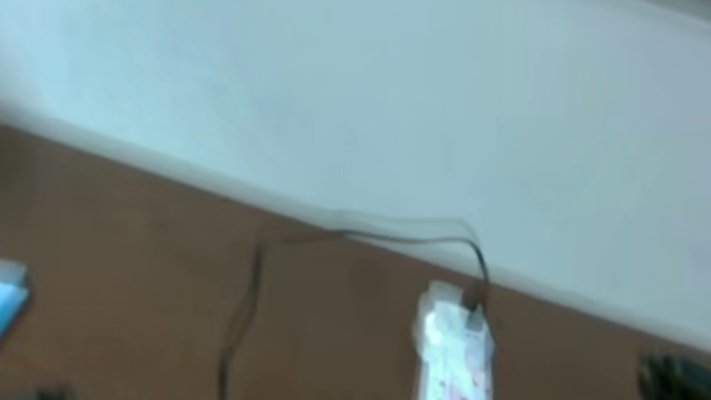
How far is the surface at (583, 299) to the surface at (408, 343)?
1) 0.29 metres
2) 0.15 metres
1
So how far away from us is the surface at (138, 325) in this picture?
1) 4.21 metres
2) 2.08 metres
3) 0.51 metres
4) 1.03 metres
3
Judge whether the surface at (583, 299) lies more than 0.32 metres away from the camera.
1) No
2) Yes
2
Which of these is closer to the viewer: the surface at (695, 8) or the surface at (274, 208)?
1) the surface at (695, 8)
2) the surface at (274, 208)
1
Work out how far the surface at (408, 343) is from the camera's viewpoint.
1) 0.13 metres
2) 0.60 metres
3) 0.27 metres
2
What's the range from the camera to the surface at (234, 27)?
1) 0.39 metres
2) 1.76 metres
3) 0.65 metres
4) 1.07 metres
3
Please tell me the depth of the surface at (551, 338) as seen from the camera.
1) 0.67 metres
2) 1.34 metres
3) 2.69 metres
1
